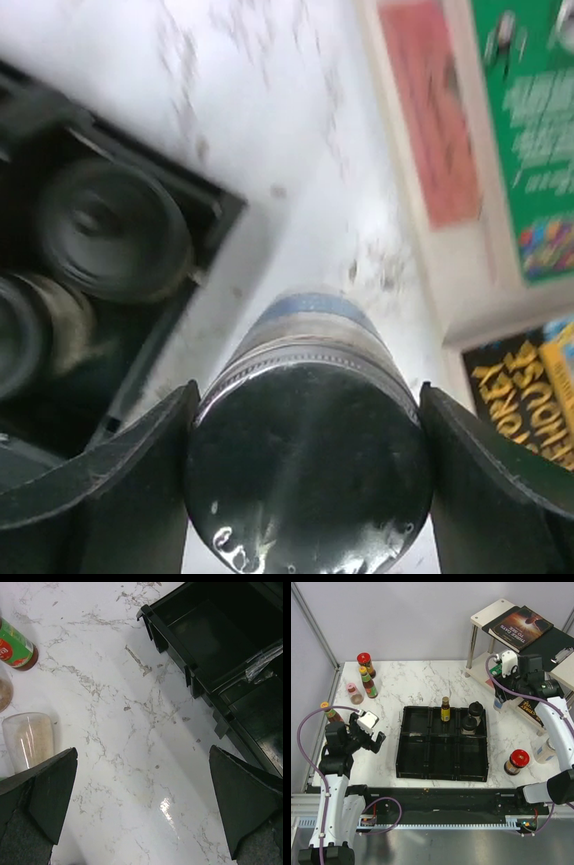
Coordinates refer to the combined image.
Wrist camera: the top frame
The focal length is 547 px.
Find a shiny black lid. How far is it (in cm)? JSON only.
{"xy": [306, 489], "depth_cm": 11.7}
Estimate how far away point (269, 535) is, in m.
0.119
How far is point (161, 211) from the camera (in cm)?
24.7
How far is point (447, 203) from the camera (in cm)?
31.1
